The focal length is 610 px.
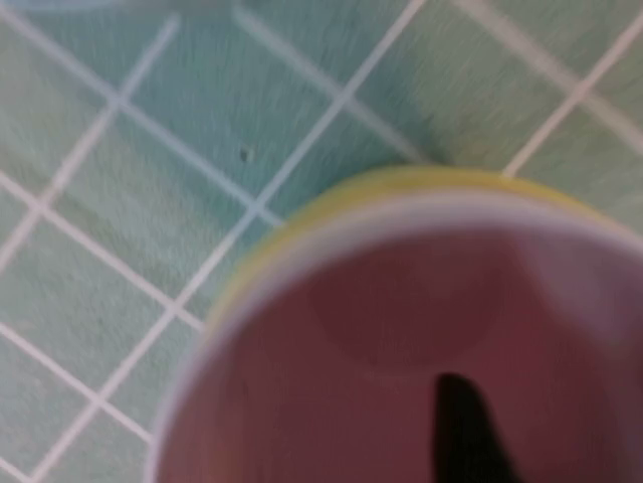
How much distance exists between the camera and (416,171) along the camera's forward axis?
0.194 metres

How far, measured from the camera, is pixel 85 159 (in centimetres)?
20.0

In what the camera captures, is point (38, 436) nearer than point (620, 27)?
No

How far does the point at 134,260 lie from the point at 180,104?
2.14 inches

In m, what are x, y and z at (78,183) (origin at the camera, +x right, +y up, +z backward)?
(-0.077, 0.022, -0.201)

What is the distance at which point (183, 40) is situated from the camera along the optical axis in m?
0.192

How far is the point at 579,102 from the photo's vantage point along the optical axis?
191 mm

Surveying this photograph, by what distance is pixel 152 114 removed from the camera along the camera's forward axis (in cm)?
19.6

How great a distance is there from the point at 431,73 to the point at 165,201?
0.095 metres

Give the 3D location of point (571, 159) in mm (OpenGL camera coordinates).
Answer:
(82, 29, -194)

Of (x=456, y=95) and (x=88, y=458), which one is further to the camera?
(x=88, y=458)

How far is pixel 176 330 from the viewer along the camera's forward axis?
21.0cm

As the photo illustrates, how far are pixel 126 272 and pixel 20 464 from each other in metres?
0.085

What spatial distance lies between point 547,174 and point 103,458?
0.599 feet

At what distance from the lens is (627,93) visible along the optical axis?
190mm

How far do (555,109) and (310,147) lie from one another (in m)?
0.077

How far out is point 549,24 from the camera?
18.7 cm

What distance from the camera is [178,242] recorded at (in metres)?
0.204

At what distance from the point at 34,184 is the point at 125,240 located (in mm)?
34

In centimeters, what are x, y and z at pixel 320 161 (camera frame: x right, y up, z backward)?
(0.2, 2.9, -19.7)
